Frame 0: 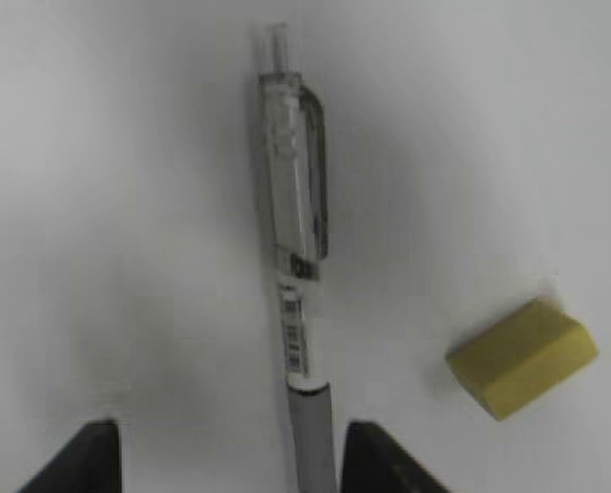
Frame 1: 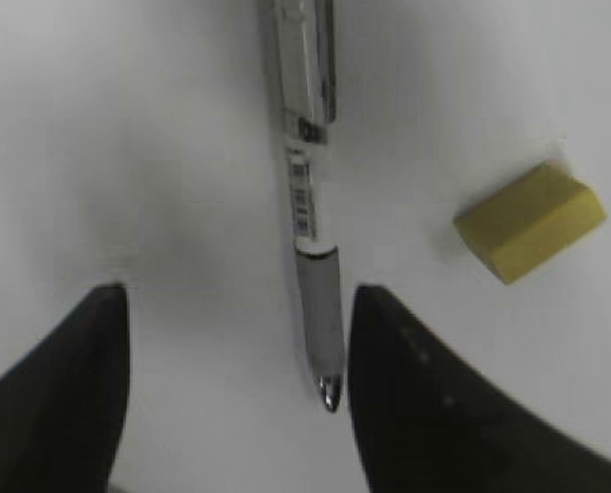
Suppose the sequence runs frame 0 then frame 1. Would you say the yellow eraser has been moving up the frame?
yes
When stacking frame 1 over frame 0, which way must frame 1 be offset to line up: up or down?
down
